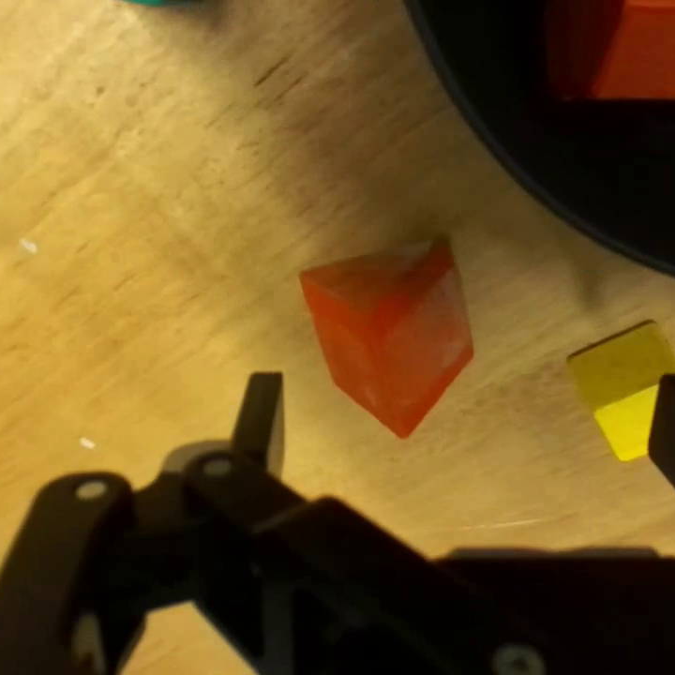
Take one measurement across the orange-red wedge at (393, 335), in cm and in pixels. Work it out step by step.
Actual span ≈ 5.0 cm
Endpoints: (373, 253), (416, 425)
Span in pixels = sqrt((416 - 373)^2 + (425 - 253)^2) = 177 px
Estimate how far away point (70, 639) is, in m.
0.079
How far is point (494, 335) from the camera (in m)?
0.212
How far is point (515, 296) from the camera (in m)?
0.206
